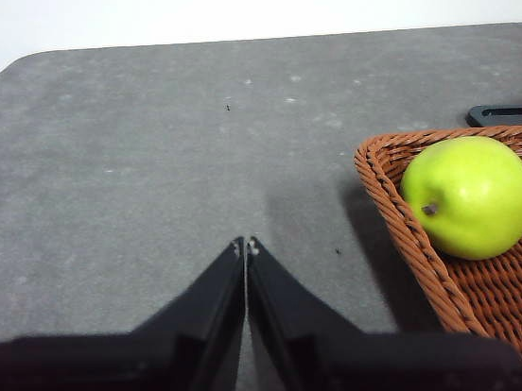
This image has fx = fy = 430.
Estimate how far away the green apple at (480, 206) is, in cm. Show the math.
True size ≈ 7.2 cm
Edges: (436, 143), (510, 247)
Size in the image = √((510 − 436)² + (247 − 143)²) = 128 px
Distance from the camera = focal length × true size ÷ size in the image = 430 × 7.2 ÷ 128 = 24.2 cm
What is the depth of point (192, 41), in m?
0.733
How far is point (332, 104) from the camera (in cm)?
50.8
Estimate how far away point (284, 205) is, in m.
0.347
